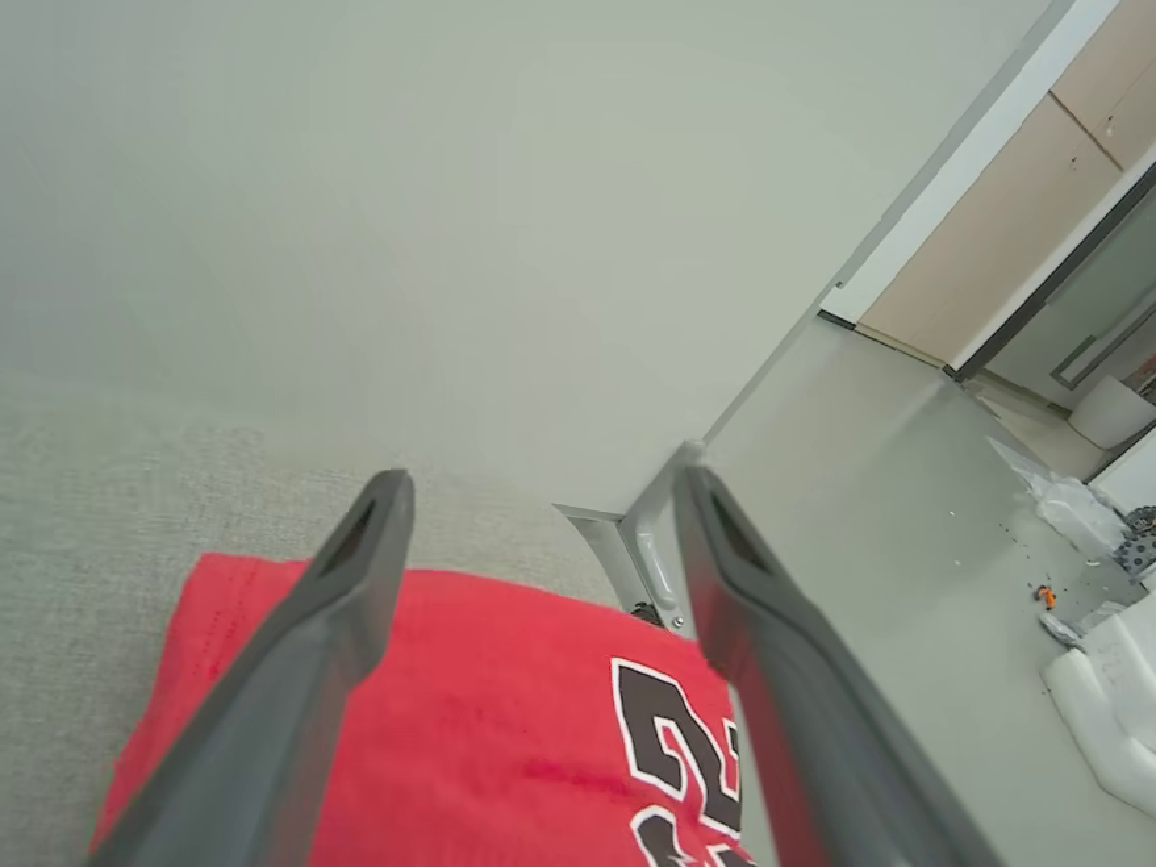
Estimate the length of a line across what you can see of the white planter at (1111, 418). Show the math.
Real size ≈ 32.4 cm
Endpoints: (1092, 443), (1134, 390)
Size in pixels = √((1134 - 1092)² + (443 - 390)²) = 68 px
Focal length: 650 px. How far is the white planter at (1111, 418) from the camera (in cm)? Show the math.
Distance from the camera = focal length · real size / size in pixels = 650 · 32.4 / 68 = 309.7 cm
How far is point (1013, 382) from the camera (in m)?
3.391
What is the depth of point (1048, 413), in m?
3.465
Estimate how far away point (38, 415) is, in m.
0.273
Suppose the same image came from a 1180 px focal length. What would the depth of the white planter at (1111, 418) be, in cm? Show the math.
Distance from the camera = focal length · real size / size in pixels = 1180 · 32.4 / 68 = 562.2 cm
